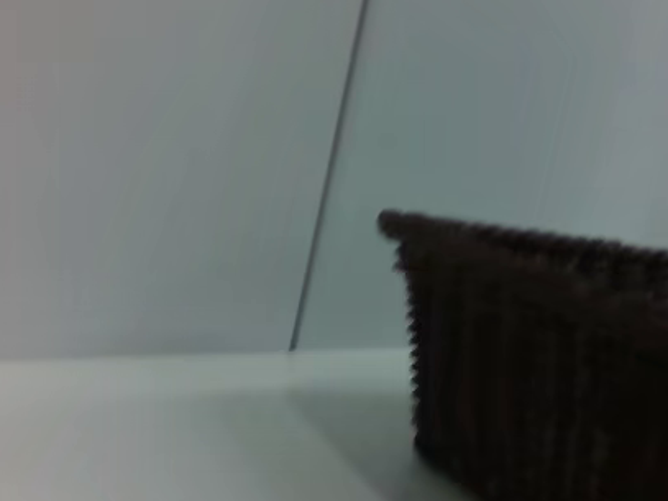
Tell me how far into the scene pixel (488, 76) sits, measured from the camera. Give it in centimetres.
55.5 centimetres from the camera.
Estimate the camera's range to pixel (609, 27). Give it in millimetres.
It's about 588 millimetres away.
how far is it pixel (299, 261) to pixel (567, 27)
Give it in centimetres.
I get 20.2 centimetres.
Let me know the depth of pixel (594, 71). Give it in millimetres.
Close to 594 millimetres.
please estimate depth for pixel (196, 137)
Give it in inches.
Depth: 19.0 inches.
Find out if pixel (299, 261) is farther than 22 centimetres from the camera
Yes.
